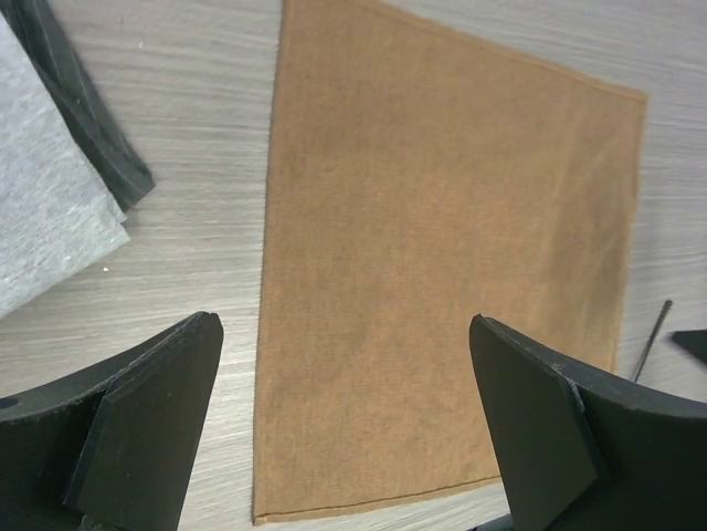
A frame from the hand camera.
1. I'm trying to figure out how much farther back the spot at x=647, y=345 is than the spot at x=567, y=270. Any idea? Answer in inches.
3.3 inches
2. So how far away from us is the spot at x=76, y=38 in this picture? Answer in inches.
11.5 inches
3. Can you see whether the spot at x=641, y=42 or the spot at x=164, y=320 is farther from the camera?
the spot at x=641, y=42
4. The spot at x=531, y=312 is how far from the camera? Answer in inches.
19.6 inches
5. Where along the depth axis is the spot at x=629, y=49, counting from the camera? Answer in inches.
20.8 inches
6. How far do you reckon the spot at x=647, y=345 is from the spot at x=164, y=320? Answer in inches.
24.5 inches
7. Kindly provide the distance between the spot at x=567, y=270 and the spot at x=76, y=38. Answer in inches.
20.5 inches
